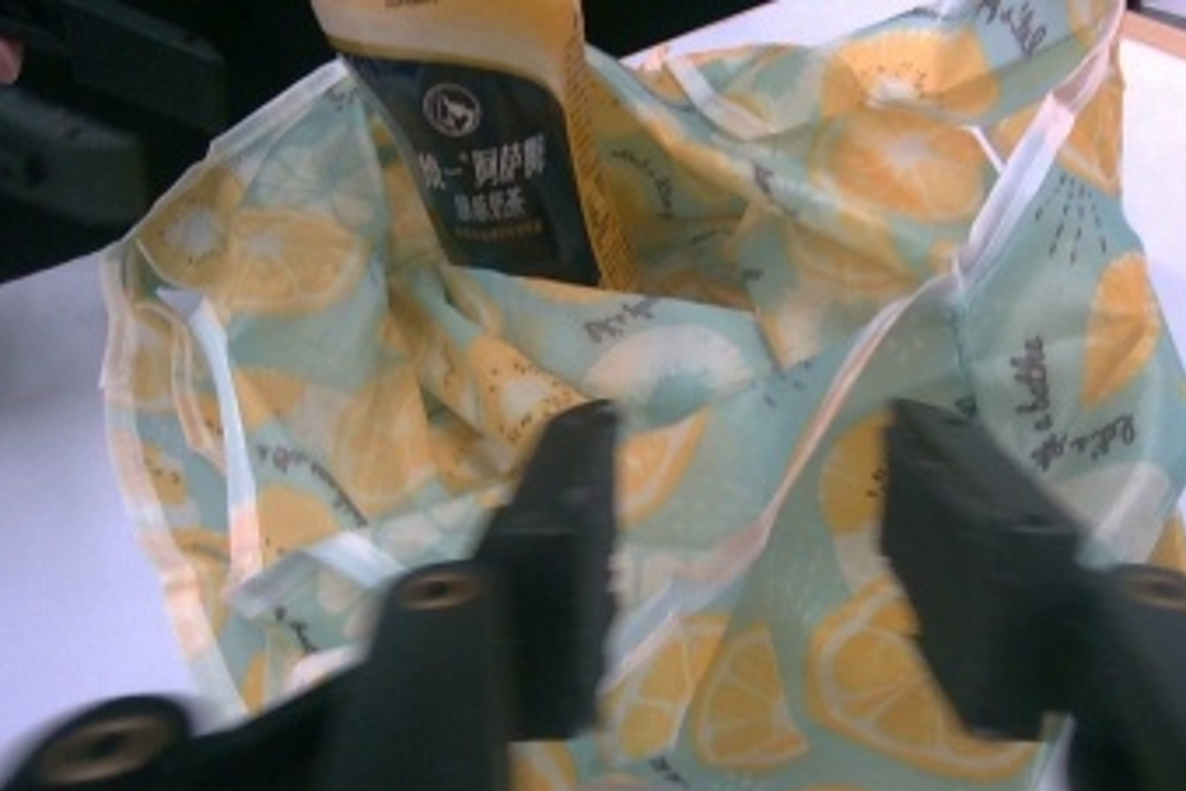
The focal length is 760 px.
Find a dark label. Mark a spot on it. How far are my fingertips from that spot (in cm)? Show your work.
Where the fingertips would meet: pixel (748, 463), depth ≈ 11.2 cm
Dark label: pixel (474, 117), depth ≈ 17.7 cm
Forward = object depth - fingertip depth = 17.7 - 11.2 = 6.5 cm
Right of the fingertips ≈ -5.9 cm
Down from the fingertips ≈ -7.7 cm
Total distance = √(forward² + right² + down²) = √(6.5² + (-5.9)² + (-7.7)²) = 11.7 cm
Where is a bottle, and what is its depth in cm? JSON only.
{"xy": [470, 64], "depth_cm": 16.7}
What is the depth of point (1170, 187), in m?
0.280
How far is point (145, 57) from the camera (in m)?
0.216
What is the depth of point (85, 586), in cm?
22.0
